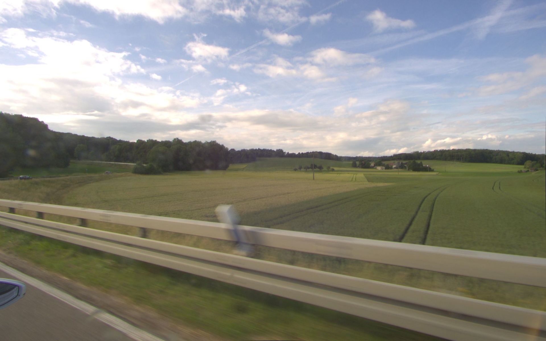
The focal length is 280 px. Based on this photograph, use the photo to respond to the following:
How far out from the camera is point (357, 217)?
38.3 m

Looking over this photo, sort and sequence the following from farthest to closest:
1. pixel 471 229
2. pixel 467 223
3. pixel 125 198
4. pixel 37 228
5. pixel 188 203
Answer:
pixel 125 198, pixel 188 203, pixel 467 223, pixel 471 229, pixel 37 228

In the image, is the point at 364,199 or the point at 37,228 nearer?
the point at 37,228

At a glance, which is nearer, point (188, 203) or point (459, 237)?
point (459, 237)

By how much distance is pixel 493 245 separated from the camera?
24.9 m

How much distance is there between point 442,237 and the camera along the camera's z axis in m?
28.2

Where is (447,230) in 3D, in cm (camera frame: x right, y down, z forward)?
(1967, 594, 3153)

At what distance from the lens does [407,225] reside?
34.2 m

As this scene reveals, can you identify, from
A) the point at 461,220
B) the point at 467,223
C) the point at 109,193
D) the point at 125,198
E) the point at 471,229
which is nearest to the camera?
the point at 471,229

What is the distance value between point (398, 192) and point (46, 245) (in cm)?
7424

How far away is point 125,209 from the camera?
45.4 metres

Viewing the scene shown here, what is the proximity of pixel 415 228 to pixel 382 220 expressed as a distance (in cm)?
475

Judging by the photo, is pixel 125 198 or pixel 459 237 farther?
pixel 125 198

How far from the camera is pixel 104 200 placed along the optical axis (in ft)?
178

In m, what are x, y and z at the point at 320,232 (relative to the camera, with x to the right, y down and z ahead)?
(4.90, 5.69, 29.29)

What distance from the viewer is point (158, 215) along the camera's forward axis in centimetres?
3946

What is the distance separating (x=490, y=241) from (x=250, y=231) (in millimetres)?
23706

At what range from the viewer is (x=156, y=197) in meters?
59.0

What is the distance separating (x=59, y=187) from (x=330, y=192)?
246ft

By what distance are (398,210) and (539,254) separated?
2252 cm

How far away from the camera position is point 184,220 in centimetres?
3566

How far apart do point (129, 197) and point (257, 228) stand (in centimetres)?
3999

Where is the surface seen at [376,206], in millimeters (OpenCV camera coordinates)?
(17760, 5064, 47918)
